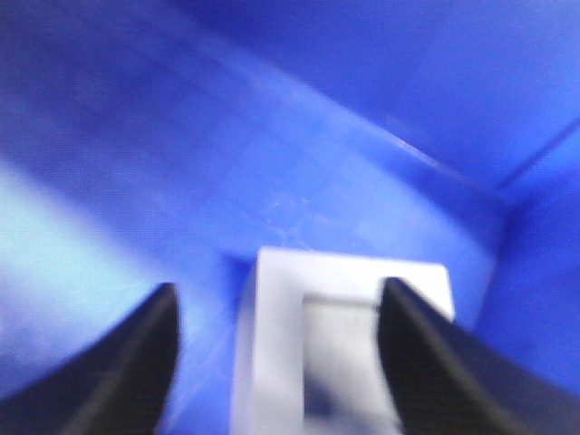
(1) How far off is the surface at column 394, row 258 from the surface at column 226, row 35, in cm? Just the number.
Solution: 22.0
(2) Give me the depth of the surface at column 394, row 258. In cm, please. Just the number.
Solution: 30.0
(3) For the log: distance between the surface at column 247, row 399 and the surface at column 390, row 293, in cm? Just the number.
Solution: 10.3
